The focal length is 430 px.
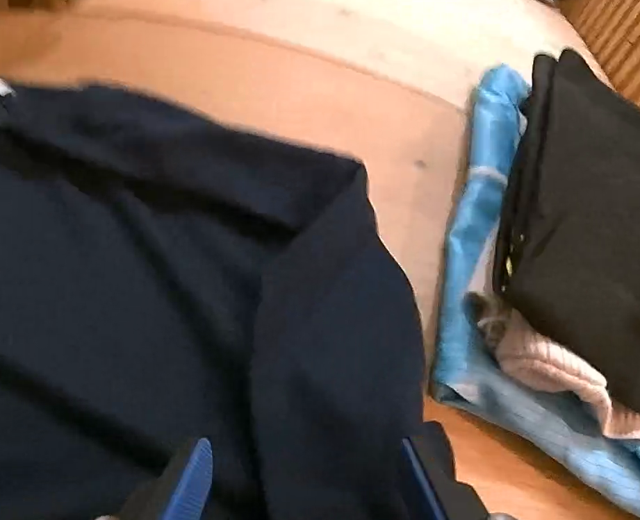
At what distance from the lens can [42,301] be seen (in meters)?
0.14

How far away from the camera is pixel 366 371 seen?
0.475 feet

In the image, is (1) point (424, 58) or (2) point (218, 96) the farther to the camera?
(1) point (424, 58)

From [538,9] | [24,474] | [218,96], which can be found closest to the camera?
[24,474]

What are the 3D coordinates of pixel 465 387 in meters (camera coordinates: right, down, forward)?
(0.063, 0.053, 0.170)

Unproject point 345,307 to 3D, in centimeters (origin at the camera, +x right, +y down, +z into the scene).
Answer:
(1.0, 1.8, 15.8)

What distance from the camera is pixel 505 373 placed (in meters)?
0.17

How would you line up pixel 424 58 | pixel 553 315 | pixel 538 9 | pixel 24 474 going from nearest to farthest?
pixel 24 474 < pixel 553 315 < pixel 424 58 < pixel 538 9

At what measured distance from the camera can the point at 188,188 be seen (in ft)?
0.60

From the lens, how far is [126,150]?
0.18 meters

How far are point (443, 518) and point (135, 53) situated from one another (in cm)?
31.2

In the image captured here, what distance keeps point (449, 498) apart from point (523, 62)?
1.642 feet

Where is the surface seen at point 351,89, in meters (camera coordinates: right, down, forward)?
(0.022, -0.118, 0.278)

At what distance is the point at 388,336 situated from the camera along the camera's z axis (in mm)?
153

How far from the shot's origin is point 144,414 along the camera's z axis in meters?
0.13

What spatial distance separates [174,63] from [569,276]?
0.864 ft

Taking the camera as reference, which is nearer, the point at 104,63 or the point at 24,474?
the point at 24,474

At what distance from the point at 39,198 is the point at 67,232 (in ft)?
0.10

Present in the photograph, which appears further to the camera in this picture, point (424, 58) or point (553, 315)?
point (424, 58)

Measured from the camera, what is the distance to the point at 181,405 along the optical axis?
13.9cm

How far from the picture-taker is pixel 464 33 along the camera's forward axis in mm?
417

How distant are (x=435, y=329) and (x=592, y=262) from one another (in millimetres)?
84

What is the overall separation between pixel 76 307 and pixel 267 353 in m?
0.08
